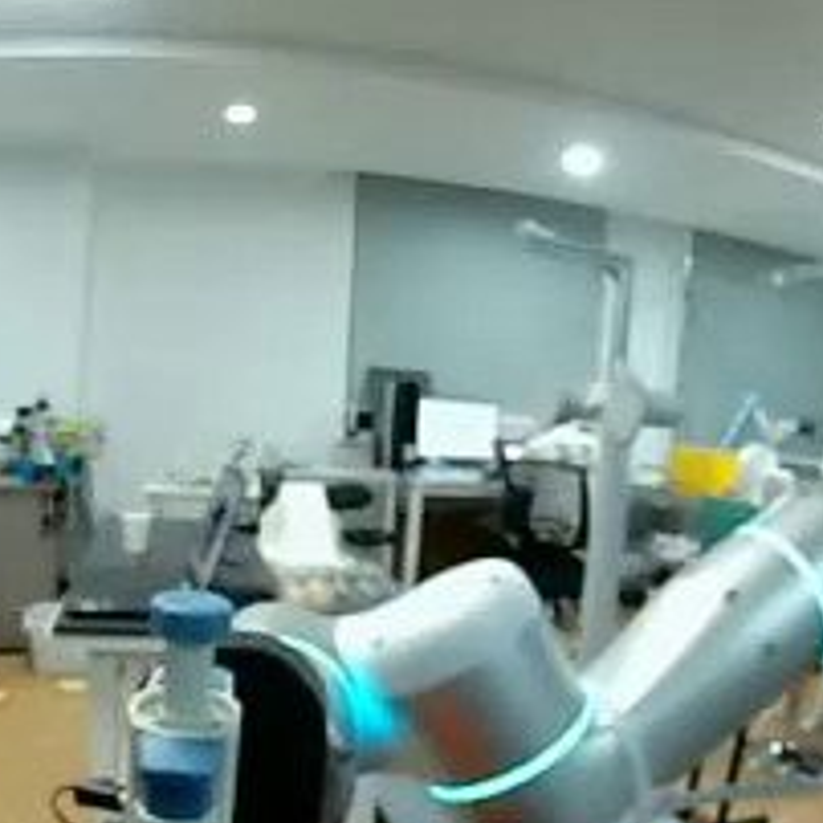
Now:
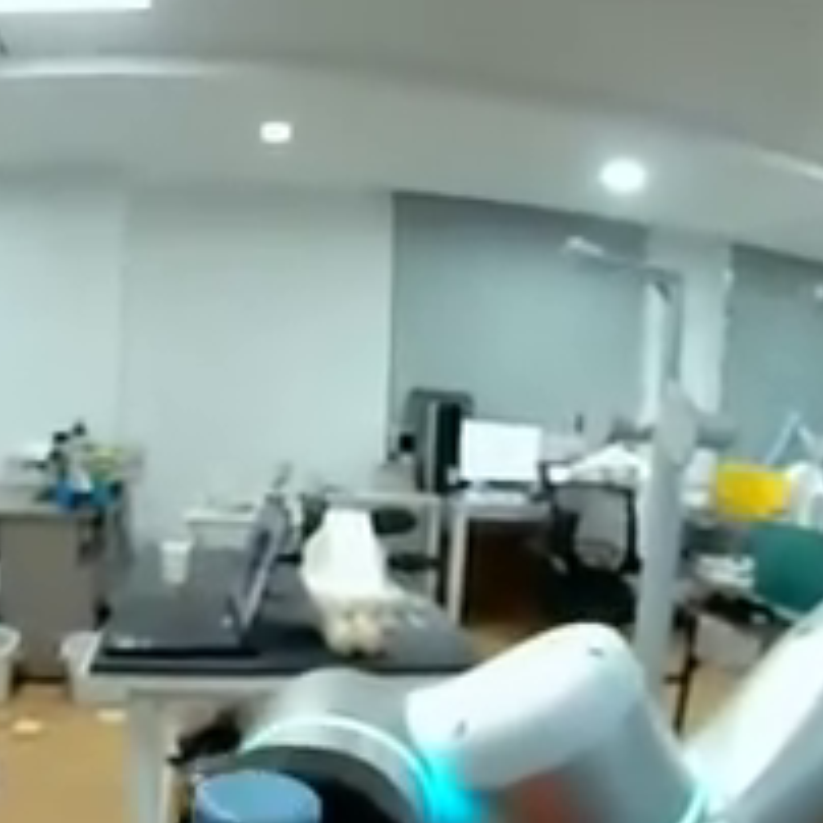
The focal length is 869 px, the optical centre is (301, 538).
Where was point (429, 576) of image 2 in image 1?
[385, 551]
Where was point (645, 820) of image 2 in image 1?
[537, 727]
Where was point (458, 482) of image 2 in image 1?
[414, 459]
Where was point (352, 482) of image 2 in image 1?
[310, 459]
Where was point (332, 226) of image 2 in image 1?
[293, 206]
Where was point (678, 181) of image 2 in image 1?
[638, 167]
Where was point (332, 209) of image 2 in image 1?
[294, 190]
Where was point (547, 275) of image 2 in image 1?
[507, 257]
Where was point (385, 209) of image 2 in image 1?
[346, 190]
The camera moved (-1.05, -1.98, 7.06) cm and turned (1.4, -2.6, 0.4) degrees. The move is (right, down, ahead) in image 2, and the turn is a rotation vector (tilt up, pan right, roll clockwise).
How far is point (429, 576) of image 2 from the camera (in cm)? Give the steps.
In image 1: (385, 551)
Lens distortion: small
Corrected for the turn = (385, 551) rotated by (-1.4, 2.6, -0.4) degrees = (425, 572)
Parallax in x = 425 - 429 = -4 px, too small to triangulate
Depth by eye ≈ 469.2 cm
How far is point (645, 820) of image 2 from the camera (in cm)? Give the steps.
In image 1: (537, 727)
Lens distortion: too large to triangulate
Depth by eye ≈ 33.9 cm
